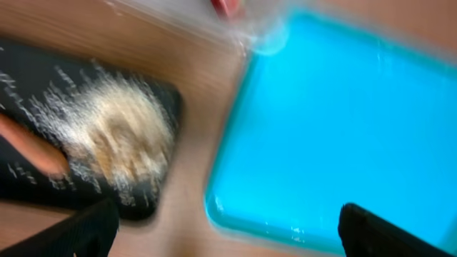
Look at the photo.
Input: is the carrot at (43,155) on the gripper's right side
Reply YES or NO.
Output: NO
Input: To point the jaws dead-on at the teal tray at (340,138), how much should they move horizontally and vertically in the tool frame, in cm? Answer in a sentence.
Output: The in-plane displacement from the gripper axis to the teal tray at (340,138) amounts to 15.3 centimeters to the right and 7.8 centimeters down.
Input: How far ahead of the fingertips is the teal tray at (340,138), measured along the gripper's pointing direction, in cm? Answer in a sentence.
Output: The forward offset of the teal tray at (340,138) from the gripper's fingertips along the gripper's pointing direction is 20.9 centimeters.
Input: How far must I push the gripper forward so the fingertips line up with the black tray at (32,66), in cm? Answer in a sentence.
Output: The remaining forward travel before the fingers are even with the black tray at (32,66) is 19.6 centimeters.
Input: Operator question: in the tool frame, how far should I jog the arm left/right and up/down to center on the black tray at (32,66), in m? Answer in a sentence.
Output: Aligning the claw with the black tray at (32,66) in gripper coordinates takes 0.225 meters to the left and 0.021 meters up.
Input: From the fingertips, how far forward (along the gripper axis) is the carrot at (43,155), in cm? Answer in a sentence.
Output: Along where the gripper points, the separation between its tips and the carrot at (43,155) is 15.8 centimeters.
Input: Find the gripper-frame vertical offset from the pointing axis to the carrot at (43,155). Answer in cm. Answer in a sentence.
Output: The up/down move of the end effector in its own frame that lines it up with the carrot at (43,155) is 7.5 centimeters down.
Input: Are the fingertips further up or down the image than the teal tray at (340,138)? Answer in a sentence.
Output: In the image, the fingertips appear further down.
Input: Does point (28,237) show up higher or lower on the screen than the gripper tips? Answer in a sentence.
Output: Point (28,237) is lower in the photo.
